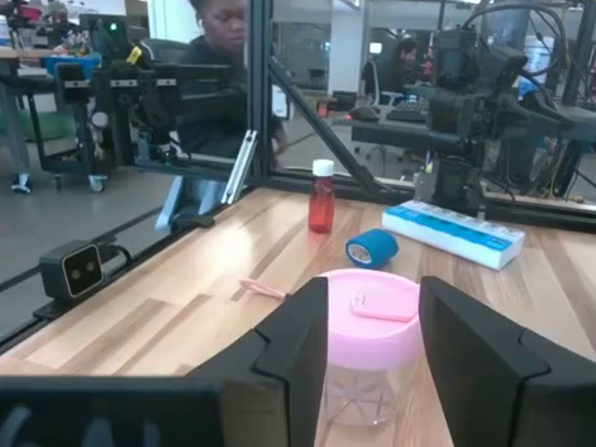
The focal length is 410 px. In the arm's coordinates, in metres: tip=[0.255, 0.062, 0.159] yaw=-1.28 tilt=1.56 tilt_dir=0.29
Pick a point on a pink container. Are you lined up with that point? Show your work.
Pink container: at (365, 333)
Going straight down, the gripper lands: below the picture
Gap right in the picture ≈ 0.017 m
Gap up in the picture ≈ 0.114 m
Picture right, in the arm's axes = (cos(yaw), sin(yaw)) = (cos(-1.28), sin(-1.28)) = (0.287, -0.958)
Picture up, in the arm's axes = (-sin(yaw), cos(yaw)) = (0.958, 0.287)
Move = gap right · picture right + gap up · picture up = 0.017 · (0.287, -0.958) + 0.114 · (0.958, 0.287) = (0.114, 0.016) m
Goal = tip + move = (0.255, 0.062) + (0.114, 0.016) = (0.369, 0.078) m
Length of the move = √(0.114² + 0.016²) = 0.115 m
Lined up (within 0.02 m)? 0.115 ≥ 0.02, so no
